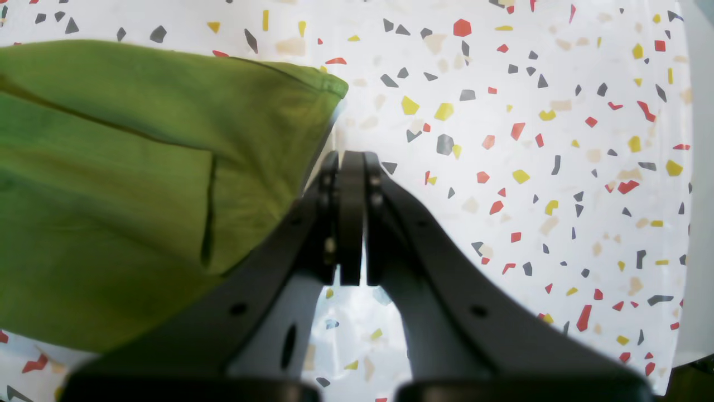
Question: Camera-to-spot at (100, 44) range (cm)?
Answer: That's 16.9 centimeters.

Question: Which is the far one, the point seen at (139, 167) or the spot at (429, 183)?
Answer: That would be the spot at (429, 183).

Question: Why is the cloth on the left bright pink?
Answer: It's not pink; it's green.

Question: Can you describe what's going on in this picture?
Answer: A piece of green cloth lies folded on a white surface scattered with red, yellow, grey and beige flecks. A dark gripper reaches in from the bottom of the view, near the cloth's edge. A plain pale area shows beyond the surface on the right.

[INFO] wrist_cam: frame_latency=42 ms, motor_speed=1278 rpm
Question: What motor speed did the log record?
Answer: The log recorded a motor speed of 1278 rpm.

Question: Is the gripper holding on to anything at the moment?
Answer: It doesn't appear to be holding anything, though its fingers are right by the edge of the cloth.

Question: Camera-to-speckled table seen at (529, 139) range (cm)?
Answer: Approximately 22.3 centimeters.

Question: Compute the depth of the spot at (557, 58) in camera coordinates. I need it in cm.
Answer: 22.6 centimeters.

